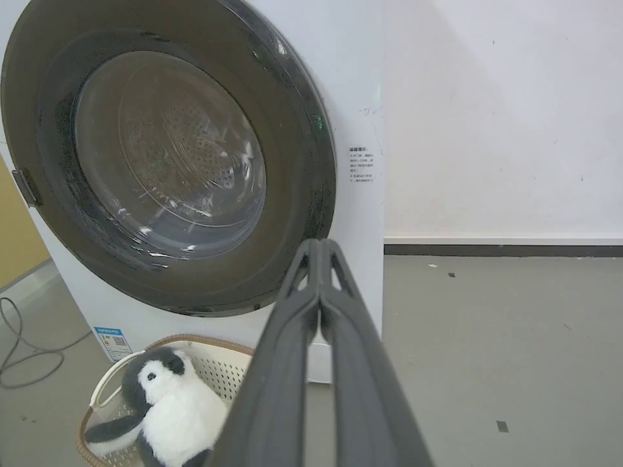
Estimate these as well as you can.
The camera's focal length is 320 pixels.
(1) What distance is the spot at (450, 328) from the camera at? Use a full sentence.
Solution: Looking through the camera, the spot at (450, 328) is about 77.6 centimetres away.
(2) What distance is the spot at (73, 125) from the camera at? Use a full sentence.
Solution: Looking through the camera, the spot at (73, 125) is about 46.0 centimetres away.
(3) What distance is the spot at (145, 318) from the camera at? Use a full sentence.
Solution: Looking through the camera, the spot at (145, 318) is about 63.4 centimetres away.
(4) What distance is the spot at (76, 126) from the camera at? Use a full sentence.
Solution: Looking through the camera, the spot at (76, 126) is about 46.3 centimetres away.
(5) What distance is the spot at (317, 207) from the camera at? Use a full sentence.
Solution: Looking through the camera, the spot at (317, 207) is about 40.0 centimetres away.
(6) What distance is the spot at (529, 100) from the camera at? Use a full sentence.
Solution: Looking through the camera, the spot at (529, 100) is about 78.4 centimetres away.
